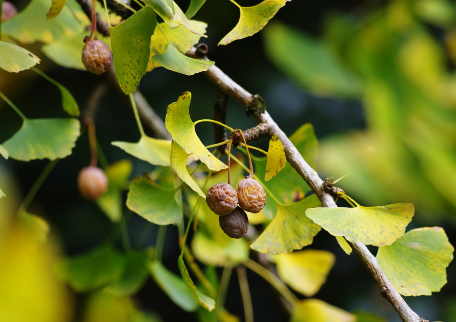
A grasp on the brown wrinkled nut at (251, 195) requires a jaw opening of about 2.3 cm.
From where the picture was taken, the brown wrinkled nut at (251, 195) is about 39.2 cm away.
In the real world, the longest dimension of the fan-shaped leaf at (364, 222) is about 6.5 cm.
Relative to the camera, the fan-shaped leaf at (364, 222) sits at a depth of 38.0 cm.
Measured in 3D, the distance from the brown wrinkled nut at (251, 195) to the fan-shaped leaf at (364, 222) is 7.5 cm.
